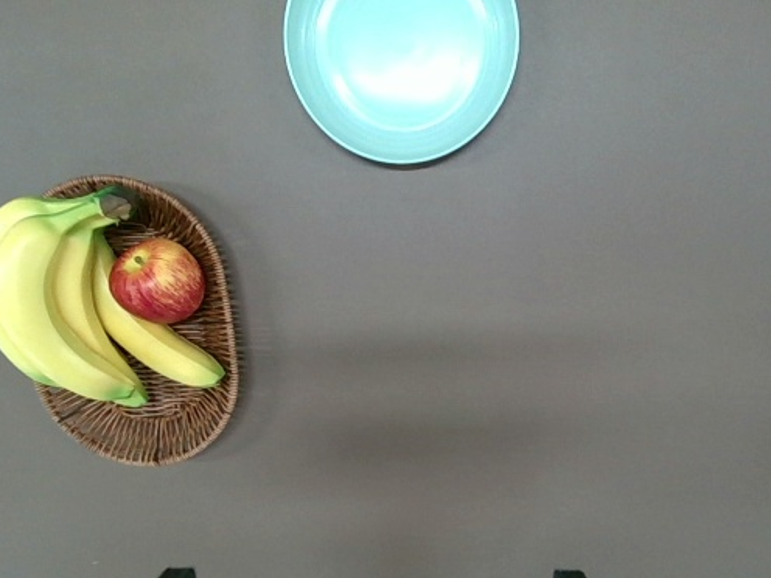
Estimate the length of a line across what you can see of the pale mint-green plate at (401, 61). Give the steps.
Actual span ≈ 19.2 cm
Opposite edges: (288, 69), (515, 69)
Span in pixels = 515 - 288 = 227 px
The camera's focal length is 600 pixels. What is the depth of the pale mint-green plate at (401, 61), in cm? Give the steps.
Distance from the camera = focal length × actual span / span in pixels = 600 × 19.2 / 227 = 50.7 cm
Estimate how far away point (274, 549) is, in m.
0.66
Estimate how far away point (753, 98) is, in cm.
52.3
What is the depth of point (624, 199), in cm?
54.9
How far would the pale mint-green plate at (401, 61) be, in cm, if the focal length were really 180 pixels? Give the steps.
Distance from the camera = focal length × actual span / span in pixels = 180 × 19.2 / 227 = 15.2 cm
